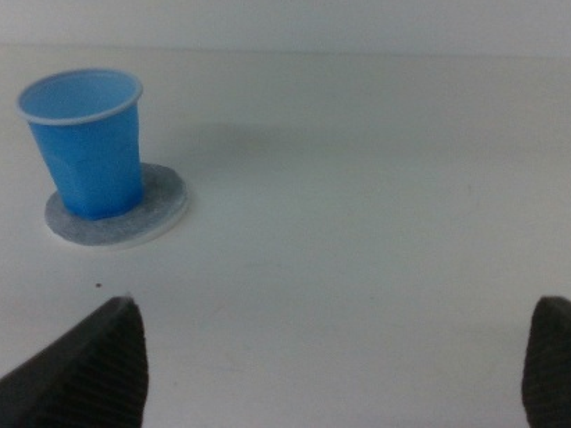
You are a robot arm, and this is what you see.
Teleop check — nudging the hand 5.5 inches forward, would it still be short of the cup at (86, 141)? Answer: yes
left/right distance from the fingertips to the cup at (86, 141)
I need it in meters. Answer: 0.126 meters left
